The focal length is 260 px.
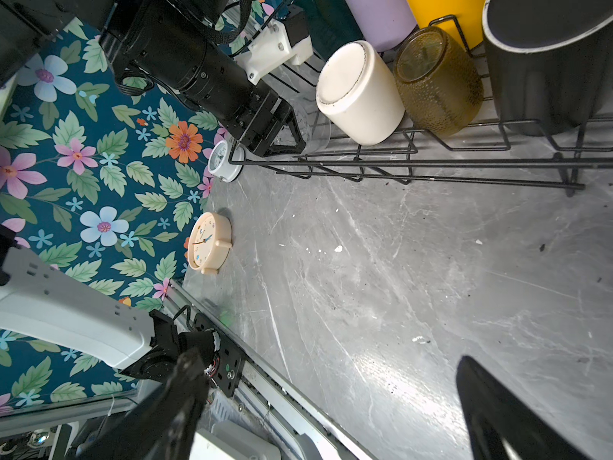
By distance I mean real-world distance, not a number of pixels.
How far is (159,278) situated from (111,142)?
34.0 centimetres

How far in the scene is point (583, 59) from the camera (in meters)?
0.134

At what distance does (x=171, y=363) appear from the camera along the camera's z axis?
0.419 metres

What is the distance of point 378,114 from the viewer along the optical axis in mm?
283

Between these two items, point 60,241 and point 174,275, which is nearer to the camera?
point 60,241

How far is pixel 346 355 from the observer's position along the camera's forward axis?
0.324 metres

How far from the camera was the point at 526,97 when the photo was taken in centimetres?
16.9

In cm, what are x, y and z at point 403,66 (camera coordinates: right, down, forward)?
(9.0, -14.1, 22.6)

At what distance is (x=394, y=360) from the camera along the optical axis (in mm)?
281

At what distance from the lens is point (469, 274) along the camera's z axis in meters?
0.245

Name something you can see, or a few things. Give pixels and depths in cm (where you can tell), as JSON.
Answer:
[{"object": "grey marble-look tabletop", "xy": [381, 279], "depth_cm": 31.1}, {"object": "thin black wire dish rack", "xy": [461, 162]}, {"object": "olive-tinted glass cup", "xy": [437, 83]}]

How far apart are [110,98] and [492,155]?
0.773 m

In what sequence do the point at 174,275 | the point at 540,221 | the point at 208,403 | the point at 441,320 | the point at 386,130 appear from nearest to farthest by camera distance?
the point at 540,221 → the point at 441,320 → the point at 386,130 → the point at 208,403 → the point at 174,275

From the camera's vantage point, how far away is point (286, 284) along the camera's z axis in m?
0.430

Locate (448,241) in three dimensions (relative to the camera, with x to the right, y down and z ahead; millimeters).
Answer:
(153, 12, 265)

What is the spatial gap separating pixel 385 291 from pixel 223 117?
261mm

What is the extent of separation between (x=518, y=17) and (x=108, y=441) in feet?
0.858

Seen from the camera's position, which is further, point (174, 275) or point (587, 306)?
point (174, 275)
